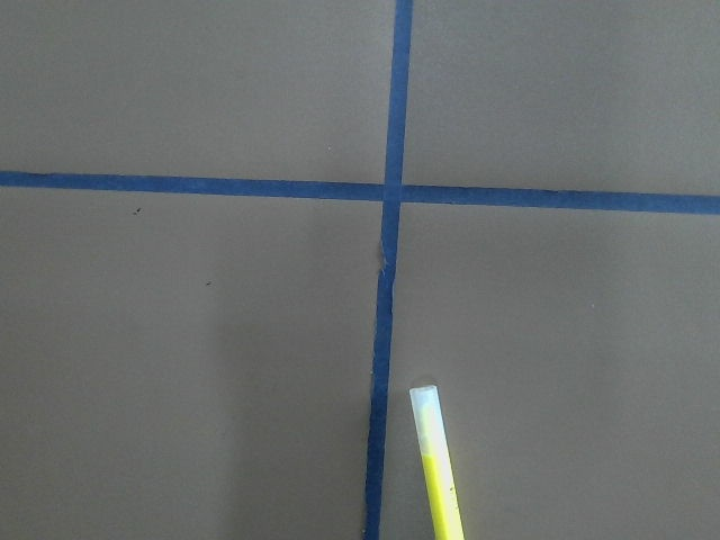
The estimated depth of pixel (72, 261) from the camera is 332mm.
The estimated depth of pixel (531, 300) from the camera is 296mm.
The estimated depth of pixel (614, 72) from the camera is 289mm.
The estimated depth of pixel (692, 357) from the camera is 285mm.
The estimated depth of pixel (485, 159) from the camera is 298mm.
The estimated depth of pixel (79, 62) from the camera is 331mm.
